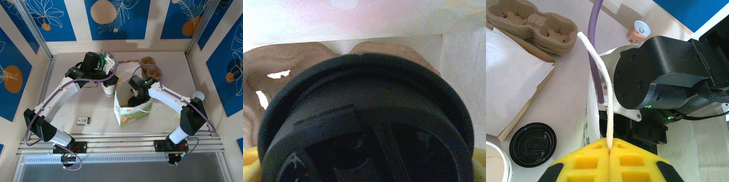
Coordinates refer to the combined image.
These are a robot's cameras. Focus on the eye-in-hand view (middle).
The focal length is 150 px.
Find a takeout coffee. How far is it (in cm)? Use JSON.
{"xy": [368, 121], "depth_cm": 4.7}
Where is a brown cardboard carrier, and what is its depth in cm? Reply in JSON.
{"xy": [300, 60], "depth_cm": 15.1}
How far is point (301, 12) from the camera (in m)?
0.148
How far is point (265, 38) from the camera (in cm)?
16.5
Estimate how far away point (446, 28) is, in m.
0.144
